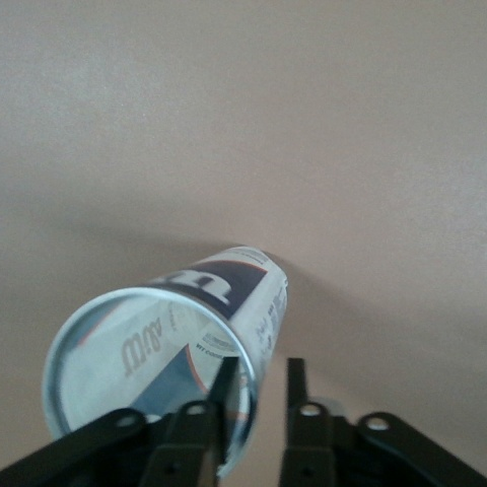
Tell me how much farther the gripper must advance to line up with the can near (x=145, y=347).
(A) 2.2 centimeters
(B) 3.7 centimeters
(B)
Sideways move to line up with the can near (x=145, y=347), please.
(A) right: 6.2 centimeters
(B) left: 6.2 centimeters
(B)
